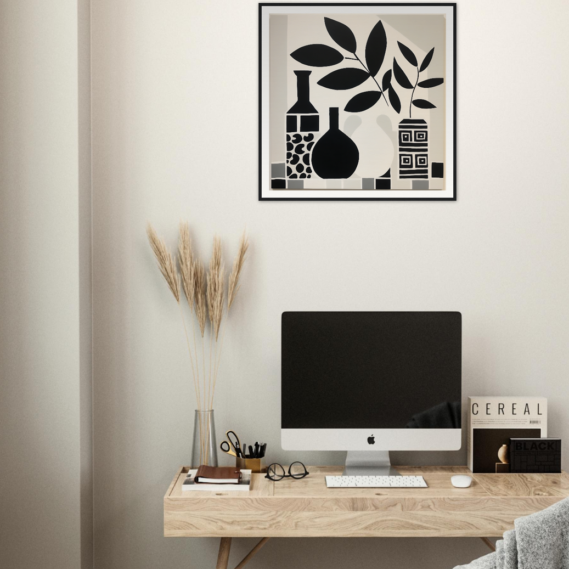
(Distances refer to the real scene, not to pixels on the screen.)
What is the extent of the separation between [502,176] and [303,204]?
0.65m

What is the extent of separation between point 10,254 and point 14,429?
53 cm

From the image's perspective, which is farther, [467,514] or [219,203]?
[219,203]

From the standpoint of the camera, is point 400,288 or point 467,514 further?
point 400,288

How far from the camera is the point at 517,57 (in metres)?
2.22

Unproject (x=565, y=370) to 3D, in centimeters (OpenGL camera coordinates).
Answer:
(92, -28, -220)

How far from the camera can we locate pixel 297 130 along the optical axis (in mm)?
2214

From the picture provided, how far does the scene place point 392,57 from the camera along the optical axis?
2.22 metres

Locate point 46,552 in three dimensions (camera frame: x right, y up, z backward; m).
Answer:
(-0.72, -0.82, -2.00)

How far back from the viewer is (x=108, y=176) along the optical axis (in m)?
2.20

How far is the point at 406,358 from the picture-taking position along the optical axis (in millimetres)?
2015

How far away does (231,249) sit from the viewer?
2.20m

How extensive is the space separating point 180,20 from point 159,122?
332mm

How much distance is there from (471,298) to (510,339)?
0.19m

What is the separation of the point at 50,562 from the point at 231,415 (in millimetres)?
709

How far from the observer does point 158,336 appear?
7.22ft

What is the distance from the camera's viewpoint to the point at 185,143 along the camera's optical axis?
2206 millimetres

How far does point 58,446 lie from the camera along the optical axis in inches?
79.6

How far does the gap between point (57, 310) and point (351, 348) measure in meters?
0.90

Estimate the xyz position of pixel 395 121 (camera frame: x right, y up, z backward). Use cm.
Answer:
(36, 53, -221)
